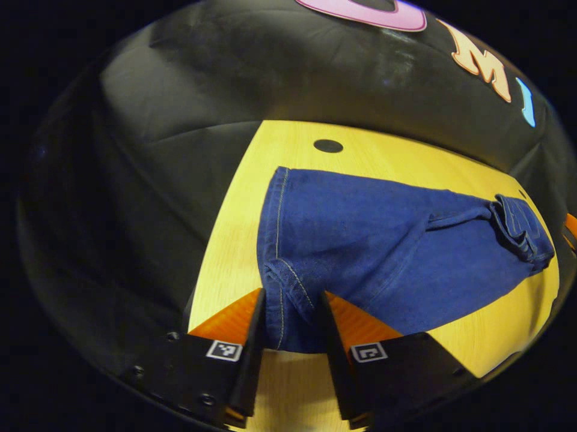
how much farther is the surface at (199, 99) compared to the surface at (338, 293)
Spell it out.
Seventeen centimetres.
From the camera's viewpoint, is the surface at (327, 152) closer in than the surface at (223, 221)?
No.
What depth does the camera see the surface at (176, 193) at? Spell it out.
Fifty-two centimetres.
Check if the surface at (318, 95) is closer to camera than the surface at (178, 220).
Yes.
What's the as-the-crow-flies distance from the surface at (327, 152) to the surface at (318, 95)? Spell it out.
Sixteen centimetres.
